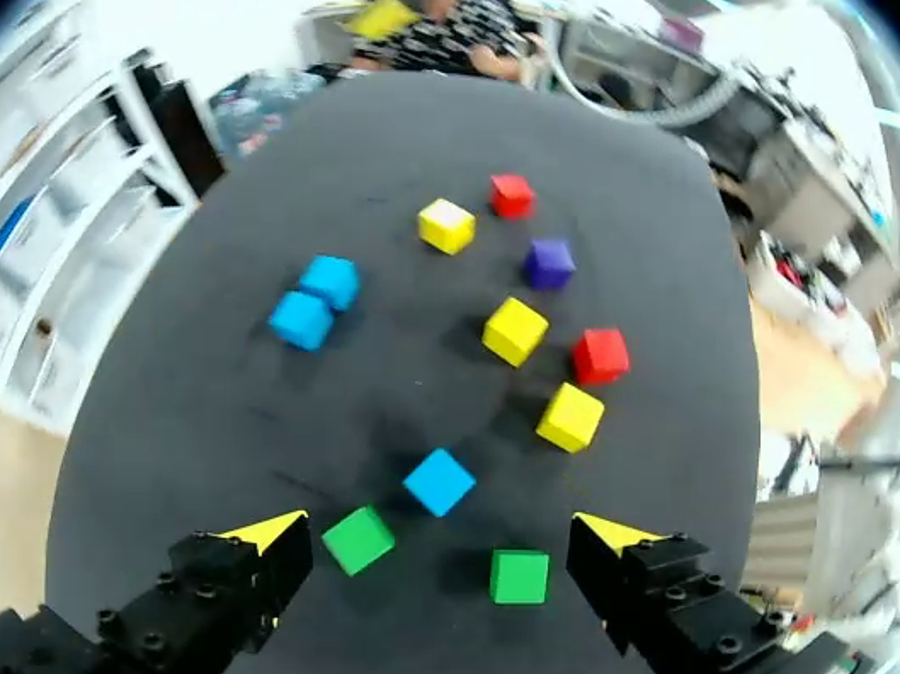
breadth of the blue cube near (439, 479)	3.1 cm
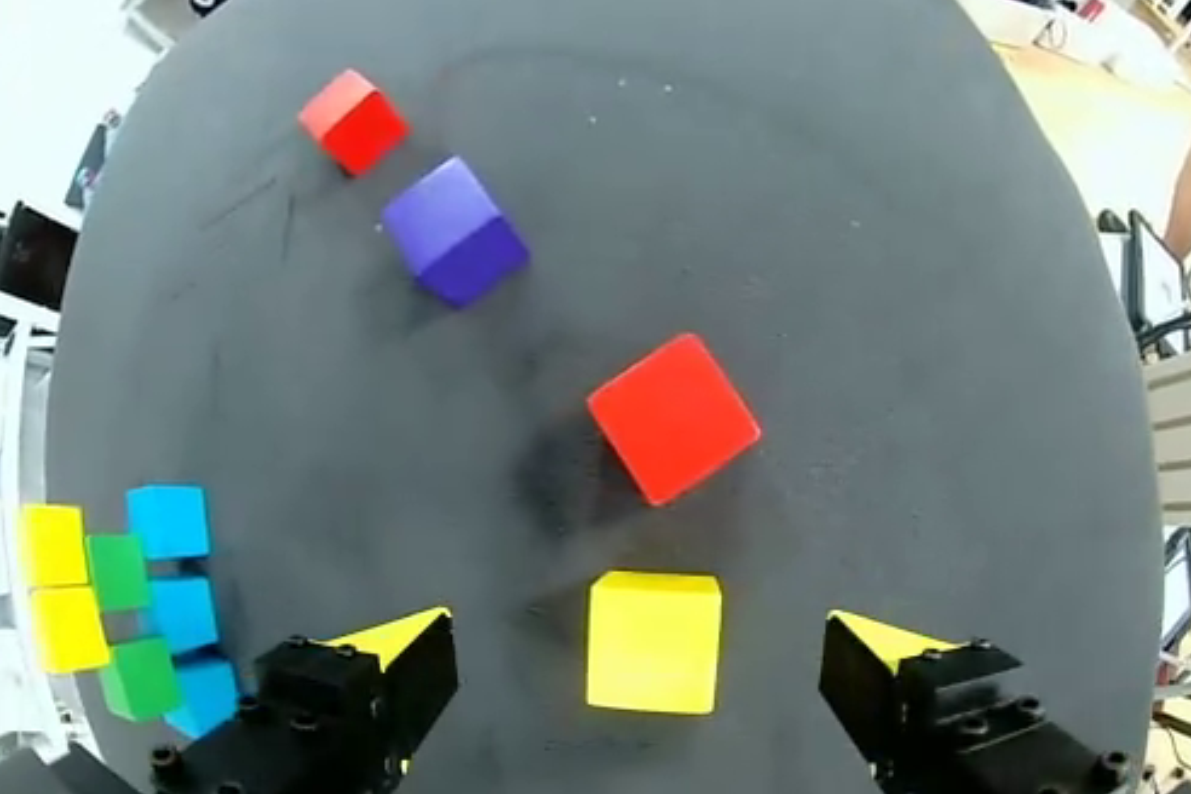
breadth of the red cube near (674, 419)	3.0 cm
